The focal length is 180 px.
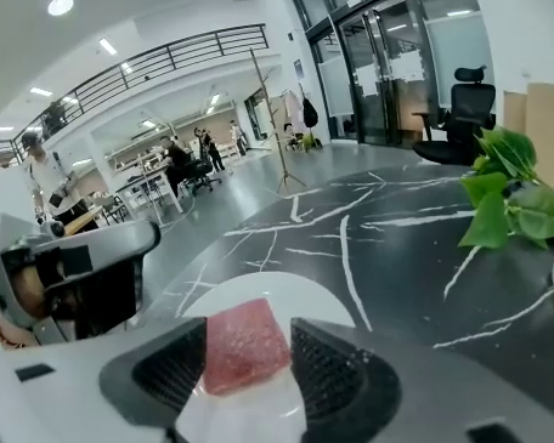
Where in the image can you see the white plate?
(255,420)

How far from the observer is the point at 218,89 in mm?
3812

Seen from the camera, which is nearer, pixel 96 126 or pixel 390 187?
pixel 390 187

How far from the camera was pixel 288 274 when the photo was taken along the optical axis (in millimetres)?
178

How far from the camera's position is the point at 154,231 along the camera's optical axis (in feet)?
0.412

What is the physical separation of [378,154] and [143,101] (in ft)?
16.003

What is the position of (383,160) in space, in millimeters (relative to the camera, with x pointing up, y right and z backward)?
(932, 1658, -2675)

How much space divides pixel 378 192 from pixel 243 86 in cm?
510.8

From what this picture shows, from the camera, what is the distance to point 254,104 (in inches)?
167.13

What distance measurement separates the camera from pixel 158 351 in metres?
0.054

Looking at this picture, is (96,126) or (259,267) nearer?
(259,267)

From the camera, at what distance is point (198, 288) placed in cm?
19.8

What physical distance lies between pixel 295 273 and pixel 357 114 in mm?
4326

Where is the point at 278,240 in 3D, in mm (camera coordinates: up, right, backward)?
(-26, 3, -248)

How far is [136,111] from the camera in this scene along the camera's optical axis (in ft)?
10.362

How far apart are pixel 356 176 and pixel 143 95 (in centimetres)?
484.5

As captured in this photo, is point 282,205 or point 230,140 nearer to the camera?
point 282,205

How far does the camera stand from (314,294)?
0.154 m
